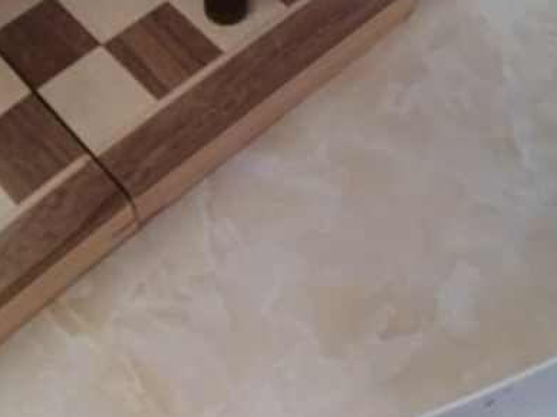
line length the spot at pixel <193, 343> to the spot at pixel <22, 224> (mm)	66
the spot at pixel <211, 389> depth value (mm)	227
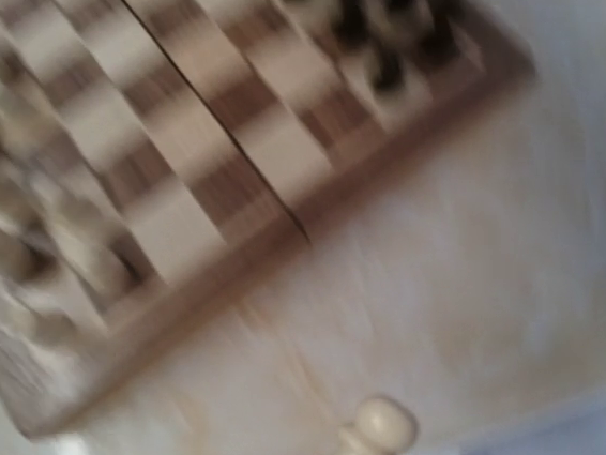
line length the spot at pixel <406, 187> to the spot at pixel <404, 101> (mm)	41
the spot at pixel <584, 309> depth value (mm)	238
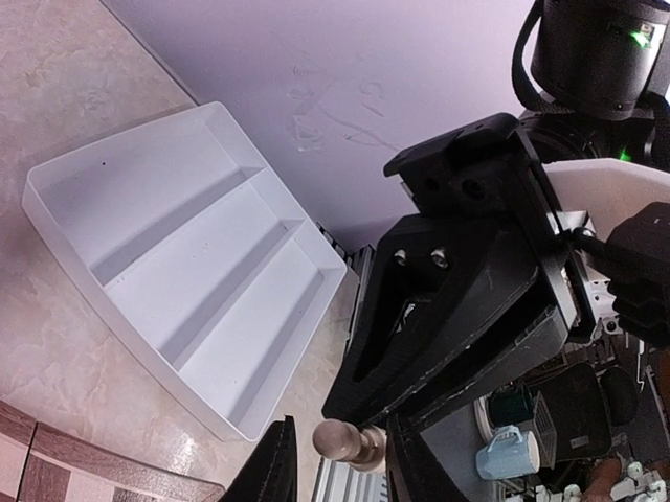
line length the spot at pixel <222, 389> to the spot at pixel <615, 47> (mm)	345
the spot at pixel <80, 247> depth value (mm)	241
